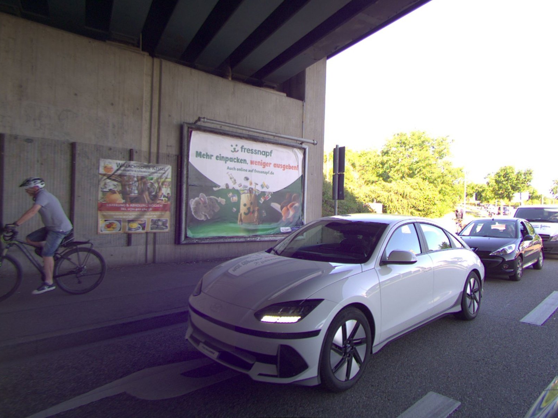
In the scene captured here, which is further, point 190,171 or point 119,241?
point 190,171

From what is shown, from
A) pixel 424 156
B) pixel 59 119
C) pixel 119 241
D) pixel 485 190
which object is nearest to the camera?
pixel 59 119

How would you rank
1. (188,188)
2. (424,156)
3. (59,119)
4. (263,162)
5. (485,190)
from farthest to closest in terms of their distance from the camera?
(485,190)
(424,156)
(263,162)
(188,188)
(59,119)

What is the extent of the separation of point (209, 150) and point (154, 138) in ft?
4.27

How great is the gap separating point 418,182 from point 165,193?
148 ft

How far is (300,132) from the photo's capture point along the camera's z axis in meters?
10.4

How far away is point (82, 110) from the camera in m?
6.94

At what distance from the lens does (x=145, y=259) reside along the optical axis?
779cm

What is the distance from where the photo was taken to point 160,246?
7926 millimetres

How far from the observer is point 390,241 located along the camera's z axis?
4.27m

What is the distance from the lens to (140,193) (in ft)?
24.9

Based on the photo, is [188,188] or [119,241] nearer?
[119,241]

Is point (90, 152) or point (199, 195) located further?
point (199, 195)

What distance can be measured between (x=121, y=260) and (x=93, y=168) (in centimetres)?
191

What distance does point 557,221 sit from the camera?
11606mm

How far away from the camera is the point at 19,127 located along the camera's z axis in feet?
20.8

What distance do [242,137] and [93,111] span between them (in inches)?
134

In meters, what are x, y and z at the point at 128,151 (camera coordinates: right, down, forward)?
(-3.21, -1.19, 7.46)

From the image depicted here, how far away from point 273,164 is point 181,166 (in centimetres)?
266

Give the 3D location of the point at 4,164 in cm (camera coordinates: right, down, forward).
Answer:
(-481, -75, 621)

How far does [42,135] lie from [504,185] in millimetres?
55287

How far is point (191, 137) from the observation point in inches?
323

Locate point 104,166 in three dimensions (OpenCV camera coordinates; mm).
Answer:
(-3569, -845, 7185)
